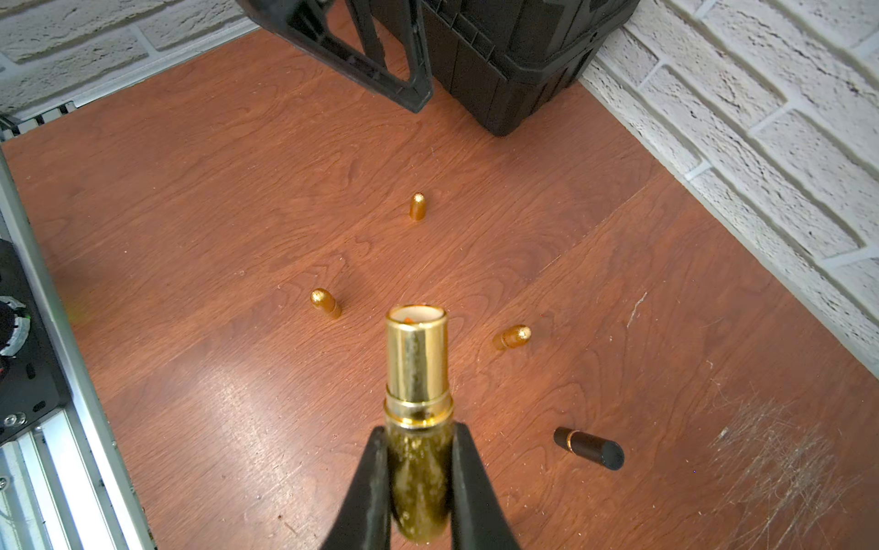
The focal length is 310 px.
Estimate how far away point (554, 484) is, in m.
0.310
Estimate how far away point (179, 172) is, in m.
0.382
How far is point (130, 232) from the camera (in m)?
0.356
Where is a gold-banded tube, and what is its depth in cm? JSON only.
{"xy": [419, 405], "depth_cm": 7.1}
